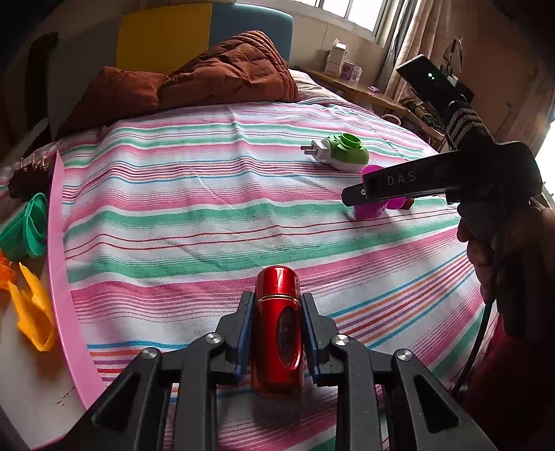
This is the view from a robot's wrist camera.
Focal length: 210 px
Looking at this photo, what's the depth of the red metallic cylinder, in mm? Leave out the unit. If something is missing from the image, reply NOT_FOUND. 93
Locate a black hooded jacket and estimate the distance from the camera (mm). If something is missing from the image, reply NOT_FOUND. NOT_FOUND
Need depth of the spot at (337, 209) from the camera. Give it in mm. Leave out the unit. 201
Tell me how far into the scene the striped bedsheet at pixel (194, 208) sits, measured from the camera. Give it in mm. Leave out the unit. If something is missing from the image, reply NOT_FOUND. 162
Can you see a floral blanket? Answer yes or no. No.
